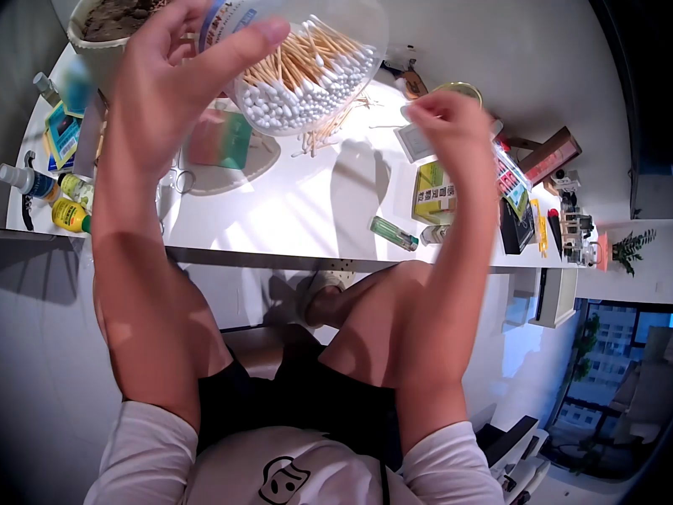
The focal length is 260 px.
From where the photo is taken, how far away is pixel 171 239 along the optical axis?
25.4 cm

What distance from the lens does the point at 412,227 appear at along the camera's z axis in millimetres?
390

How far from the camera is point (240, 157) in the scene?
280 millimetres

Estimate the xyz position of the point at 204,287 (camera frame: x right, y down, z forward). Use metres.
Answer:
(-0.333, 0.092, 0.593)

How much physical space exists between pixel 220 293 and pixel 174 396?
481 mm

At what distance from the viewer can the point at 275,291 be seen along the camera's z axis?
67.8 centimetres

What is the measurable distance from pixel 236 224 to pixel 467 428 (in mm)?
337

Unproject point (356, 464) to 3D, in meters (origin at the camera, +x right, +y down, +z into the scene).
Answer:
(0.025, 0.217, 0.197)

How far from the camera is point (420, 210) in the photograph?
0.390m

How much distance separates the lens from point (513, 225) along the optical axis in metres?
0.480

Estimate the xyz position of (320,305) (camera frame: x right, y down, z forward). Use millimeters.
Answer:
(-38, 131, 623)

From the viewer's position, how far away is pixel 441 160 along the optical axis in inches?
7.69

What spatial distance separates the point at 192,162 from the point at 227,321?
471mm

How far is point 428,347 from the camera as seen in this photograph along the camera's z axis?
23.4 cm

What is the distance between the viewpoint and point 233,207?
286mm
